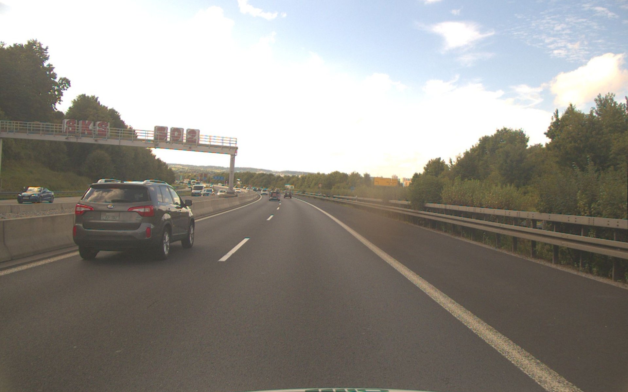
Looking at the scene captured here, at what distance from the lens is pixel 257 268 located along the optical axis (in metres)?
11.0

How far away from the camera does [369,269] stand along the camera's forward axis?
35.7 feet

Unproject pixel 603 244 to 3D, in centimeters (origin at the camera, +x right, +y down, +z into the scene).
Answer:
(595, 104, 1107)

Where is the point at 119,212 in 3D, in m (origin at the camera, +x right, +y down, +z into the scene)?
(-3.56, 0.33, 9.42)

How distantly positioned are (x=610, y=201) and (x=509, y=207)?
891cm

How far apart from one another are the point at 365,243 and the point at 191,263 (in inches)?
248

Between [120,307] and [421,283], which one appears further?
[421,283]

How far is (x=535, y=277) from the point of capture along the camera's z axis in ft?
33.2

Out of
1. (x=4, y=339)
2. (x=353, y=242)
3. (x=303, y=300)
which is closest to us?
(x=4, y=339)

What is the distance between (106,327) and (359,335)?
9.46 ft

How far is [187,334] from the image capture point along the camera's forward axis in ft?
19.0

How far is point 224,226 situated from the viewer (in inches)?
933

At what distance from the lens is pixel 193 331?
5859 millimetres

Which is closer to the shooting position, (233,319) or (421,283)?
(233,319)

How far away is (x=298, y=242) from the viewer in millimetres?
16542

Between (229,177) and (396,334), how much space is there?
59.0 metres

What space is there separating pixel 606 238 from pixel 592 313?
559 centimetres

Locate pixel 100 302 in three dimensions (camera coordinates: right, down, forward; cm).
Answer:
(-304, 146, 735)

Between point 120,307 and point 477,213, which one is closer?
point 120,307

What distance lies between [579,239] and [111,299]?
10.0 m

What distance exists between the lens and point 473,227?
20.9m

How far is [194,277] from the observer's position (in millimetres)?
9609

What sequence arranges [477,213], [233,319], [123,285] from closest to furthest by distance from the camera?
[233,319]
[123,285]
[477,213]
